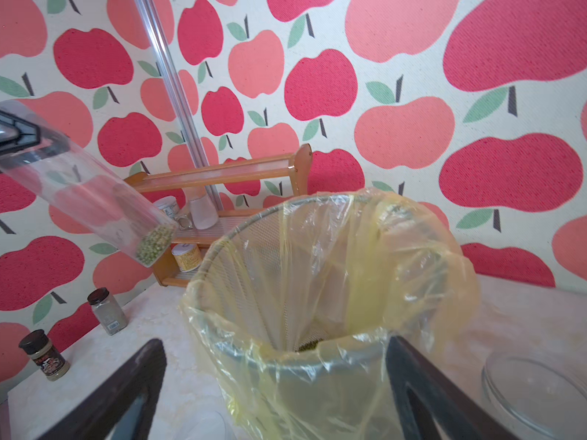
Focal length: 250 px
For this image, is the spot at pixel (x=487, y=337) less than 650 millimetres away from the camera? Write 1 for yes and 0 for no.

1

For this image, is the spot at pixel (x=194, y=183) less than 300 millimetres away from the camera? Write 1 for yes and 0 for no.

0

For this image, is the spot at pixel (x=411, y=298) less than 300 millimetres away from the camera? Write 1 for yes and 0 for no.

1

For this image, is the spot at pixel (x=349, y=305) less than 700 millimetres away from the camera? Write 1 for yes and 0 for no.

1

For this image, is the spot at pixel (x=514, y=398) less than 100 millimetres away from the camera? Write 1 for yes and 0 for no.

0

For this image, is the spot at pixel (x=316, y=249) less than 600 millimetres away from the camera? Write 1 for yes and 0 for no.

1

